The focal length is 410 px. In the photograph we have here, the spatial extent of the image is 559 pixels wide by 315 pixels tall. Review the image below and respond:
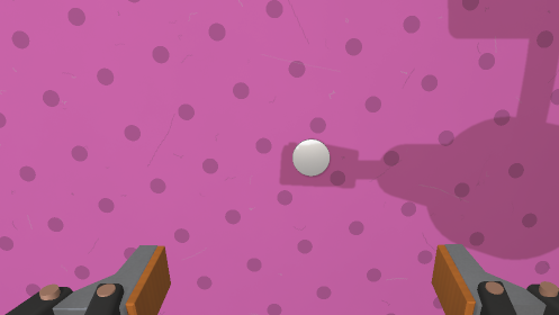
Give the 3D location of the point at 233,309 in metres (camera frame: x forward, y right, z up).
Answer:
(0.285, -0.032, -0.107)

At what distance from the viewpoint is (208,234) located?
0.902 ft

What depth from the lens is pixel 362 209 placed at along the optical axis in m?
0.266

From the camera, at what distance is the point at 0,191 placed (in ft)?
0.907

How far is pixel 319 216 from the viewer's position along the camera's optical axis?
0.268 m

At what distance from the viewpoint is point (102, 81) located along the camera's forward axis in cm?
25.8

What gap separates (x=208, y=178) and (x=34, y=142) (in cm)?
11.0

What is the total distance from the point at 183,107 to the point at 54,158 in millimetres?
90

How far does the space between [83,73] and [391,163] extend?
19.9 centimetres

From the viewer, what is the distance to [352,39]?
245 millimetres

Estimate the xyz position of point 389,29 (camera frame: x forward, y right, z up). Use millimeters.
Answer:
(243, 66, 77)

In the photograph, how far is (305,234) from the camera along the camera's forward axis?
272 mm

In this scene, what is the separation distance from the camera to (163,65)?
0.254 m

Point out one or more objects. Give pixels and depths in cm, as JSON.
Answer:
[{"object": "coin", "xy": [310, 156], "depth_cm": 25.9}]

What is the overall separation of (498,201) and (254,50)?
7.33 inches
